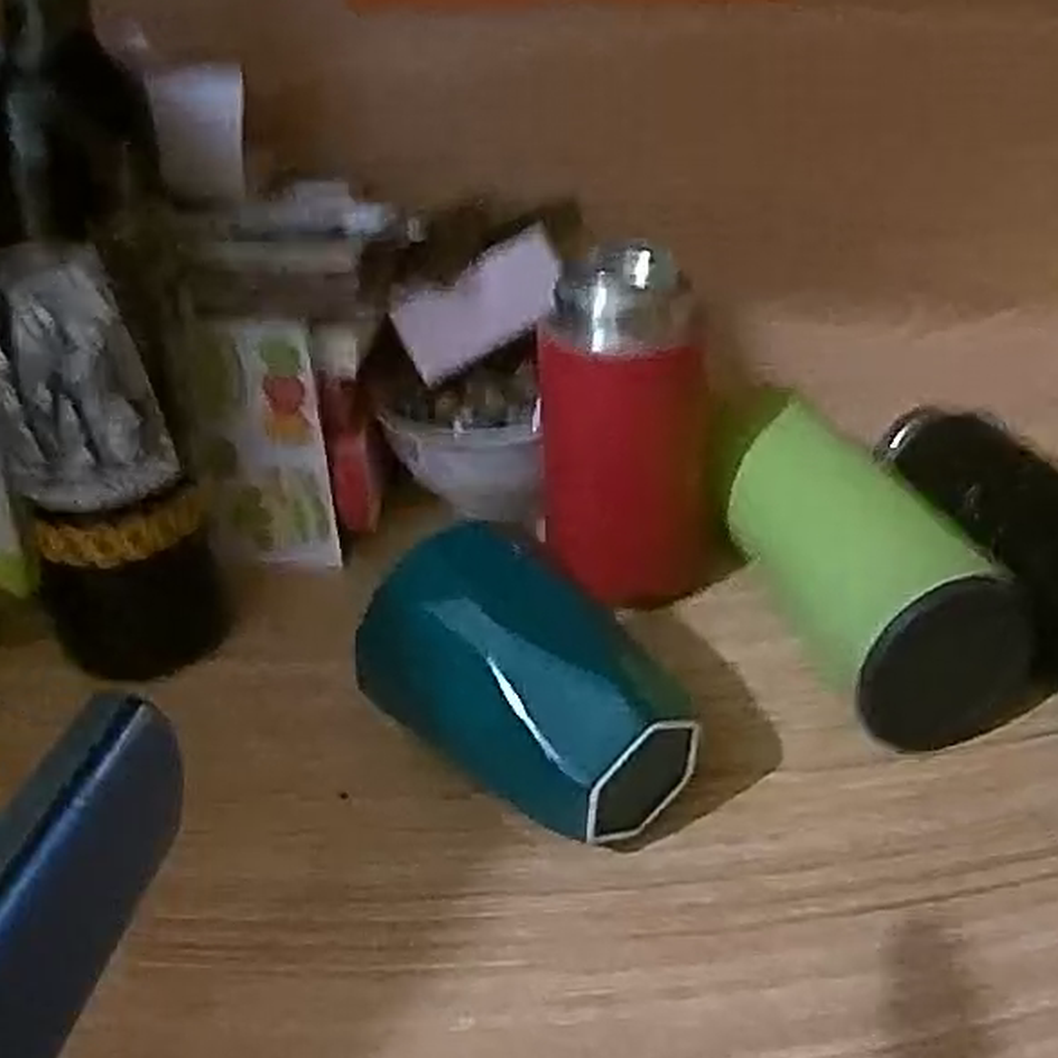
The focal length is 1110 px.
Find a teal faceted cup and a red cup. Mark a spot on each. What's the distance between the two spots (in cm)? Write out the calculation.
Teal faceted cup: at (529, 685), depth ≈ 29.4 cm
Red cup: at (623, 423), depth ≈ 38.7 cm
Difference across the image ≈ 7.3 cm
Depth difference = 38.7 - 29.4 = 9.3 cm
Total distance = sqrt(difference across the image^2 + depth difference^2) = sqrt(7.3^2 + 9.3^2) = 11.8 cm
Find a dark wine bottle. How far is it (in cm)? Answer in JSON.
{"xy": [87, 306], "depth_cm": 31.0}
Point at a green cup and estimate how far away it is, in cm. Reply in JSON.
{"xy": [872, 576], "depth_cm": 33.6}
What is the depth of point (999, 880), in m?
0.287
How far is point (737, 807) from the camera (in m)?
0.321
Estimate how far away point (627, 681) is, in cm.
29.5
